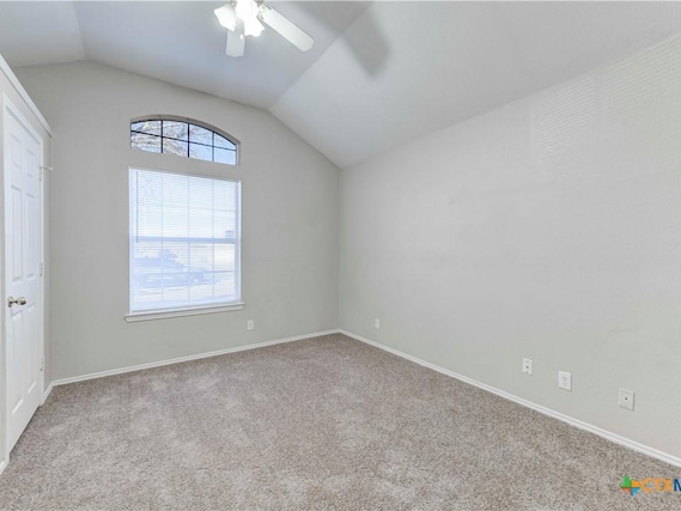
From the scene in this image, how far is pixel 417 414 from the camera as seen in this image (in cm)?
240

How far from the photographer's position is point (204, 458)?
188 centimetres

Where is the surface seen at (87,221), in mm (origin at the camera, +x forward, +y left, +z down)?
(2974, 2269, -301)

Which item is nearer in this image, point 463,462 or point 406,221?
point 463,462

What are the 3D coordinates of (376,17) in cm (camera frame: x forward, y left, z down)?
(239, -26, -171)

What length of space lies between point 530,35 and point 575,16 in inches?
9.4

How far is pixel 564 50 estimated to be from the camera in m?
2.12

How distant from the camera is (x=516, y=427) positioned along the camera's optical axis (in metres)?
2.23

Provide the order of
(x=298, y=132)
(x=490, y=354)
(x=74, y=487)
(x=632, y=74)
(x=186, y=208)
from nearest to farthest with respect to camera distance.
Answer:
1. (x=74, y=487)
2. (x=632, y=74)
3. (x=490, y=354)
4. (x=186, y=208)
5. (x=298, y=132)

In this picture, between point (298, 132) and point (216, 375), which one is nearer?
point (216, 375)

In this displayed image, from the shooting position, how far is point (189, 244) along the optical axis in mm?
3544

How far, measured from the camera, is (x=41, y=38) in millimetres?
2404

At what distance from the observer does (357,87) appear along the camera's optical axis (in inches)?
123

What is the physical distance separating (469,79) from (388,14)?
2.54ft

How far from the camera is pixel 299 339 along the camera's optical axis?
4290mm

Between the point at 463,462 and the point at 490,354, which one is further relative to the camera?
the point at 490,354

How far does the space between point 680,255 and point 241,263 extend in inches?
143

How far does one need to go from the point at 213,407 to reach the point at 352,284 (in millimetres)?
2353

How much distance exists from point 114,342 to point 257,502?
2.37 metres

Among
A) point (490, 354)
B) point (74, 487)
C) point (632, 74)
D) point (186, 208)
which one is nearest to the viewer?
point (74, 487)

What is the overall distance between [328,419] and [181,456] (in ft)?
3.06

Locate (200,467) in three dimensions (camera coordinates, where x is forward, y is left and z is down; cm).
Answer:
(181, 76, 116)

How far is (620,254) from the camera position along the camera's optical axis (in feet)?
6.75
